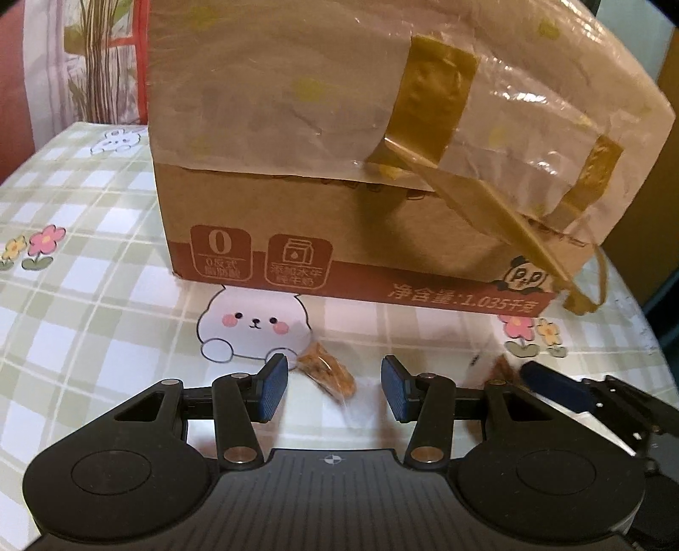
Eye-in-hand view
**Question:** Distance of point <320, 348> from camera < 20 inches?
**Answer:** yes

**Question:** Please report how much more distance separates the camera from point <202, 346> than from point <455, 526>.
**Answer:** roughly 5.1 inches

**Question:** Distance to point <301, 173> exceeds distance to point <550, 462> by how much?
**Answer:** roughly 3.3 inches

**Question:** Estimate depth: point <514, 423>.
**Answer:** roughly 2.6 inches

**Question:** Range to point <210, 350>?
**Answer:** roughly 6.7 inches

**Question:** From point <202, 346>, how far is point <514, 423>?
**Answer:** roughly 6.3 inches

